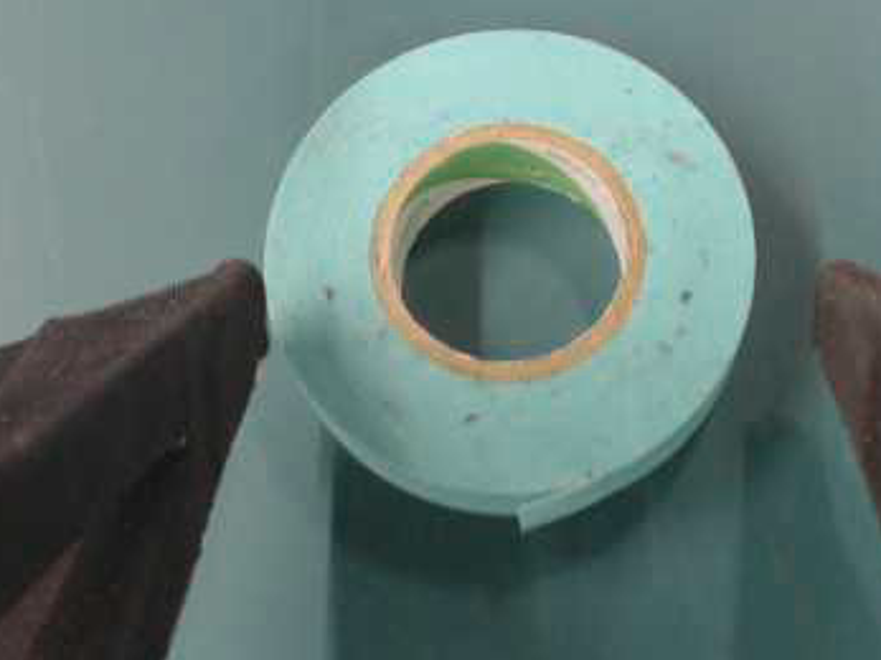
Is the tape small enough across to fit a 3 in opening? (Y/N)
Y
